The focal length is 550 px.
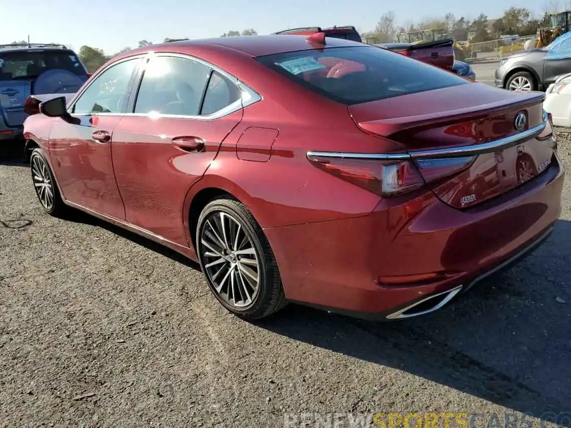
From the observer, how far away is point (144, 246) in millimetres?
4762

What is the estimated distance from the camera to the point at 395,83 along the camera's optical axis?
3201mm

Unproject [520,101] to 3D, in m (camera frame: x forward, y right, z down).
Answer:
(2.84, 1.23, -0.59)

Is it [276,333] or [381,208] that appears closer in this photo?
[381,208]

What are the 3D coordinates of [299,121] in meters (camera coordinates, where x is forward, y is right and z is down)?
(2.77, 0.07, -0.47)

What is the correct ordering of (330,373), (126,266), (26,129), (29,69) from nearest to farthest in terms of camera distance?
(330,373)
(126,266)
(26,129)
(29,69)

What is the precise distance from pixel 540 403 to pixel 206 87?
8.26 feet

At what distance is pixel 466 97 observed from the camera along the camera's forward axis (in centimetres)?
295

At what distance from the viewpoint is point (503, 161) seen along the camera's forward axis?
2.69 metres

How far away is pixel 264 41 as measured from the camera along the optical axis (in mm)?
3644

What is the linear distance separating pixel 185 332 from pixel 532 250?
204 centimetres

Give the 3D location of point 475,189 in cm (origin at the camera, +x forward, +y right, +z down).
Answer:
(257, 89, -12)

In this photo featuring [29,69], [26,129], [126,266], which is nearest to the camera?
[126,266]

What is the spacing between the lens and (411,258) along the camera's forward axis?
2.48 meters

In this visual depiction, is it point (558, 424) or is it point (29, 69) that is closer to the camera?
point (558, 424)

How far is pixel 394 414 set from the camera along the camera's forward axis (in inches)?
98.1

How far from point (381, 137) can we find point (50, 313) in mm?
2516

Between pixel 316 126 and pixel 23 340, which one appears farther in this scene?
pixel 23 340

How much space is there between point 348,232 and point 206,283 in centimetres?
172

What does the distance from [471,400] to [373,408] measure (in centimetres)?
45

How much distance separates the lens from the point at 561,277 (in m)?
3.61

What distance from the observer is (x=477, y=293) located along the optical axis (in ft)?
11.4

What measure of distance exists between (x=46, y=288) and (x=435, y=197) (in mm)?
2935
